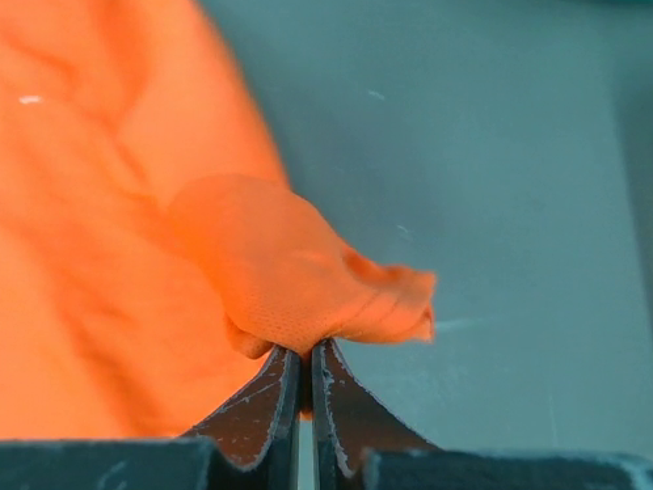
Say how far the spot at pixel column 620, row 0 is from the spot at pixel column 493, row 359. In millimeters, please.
242 millimeters
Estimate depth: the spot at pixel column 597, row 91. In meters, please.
0.327 meters
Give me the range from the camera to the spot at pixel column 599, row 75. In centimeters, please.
32.8 centimeters
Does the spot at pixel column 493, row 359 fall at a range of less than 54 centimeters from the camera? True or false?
True
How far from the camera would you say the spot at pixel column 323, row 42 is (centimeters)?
32.1 centimeters
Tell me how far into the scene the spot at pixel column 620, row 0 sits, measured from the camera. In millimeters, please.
333 millimeters
